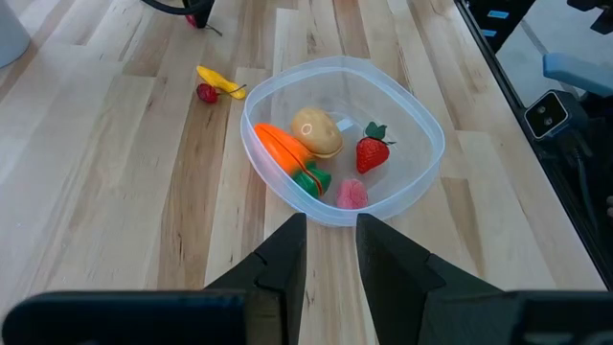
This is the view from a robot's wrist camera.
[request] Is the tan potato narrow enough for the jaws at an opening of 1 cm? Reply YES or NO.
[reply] NO.
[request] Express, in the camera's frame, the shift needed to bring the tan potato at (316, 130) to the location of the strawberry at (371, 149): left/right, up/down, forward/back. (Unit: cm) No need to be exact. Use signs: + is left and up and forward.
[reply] [-5, -2, +1]
